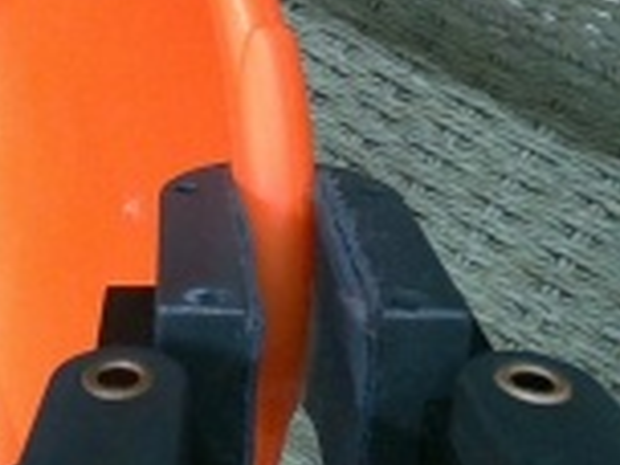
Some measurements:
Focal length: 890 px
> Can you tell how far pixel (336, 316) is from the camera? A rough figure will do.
8 centimeters.
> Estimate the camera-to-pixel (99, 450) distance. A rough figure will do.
6 centimeters.
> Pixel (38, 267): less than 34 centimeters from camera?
Yes.
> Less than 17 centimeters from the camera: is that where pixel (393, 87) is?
No.
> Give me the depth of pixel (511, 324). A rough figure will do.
29 centimeters.
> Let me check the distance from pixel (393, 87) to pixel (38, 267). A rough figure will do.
15 centimeters.
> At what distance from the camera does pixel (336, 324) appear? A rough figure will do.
8 centimeters.
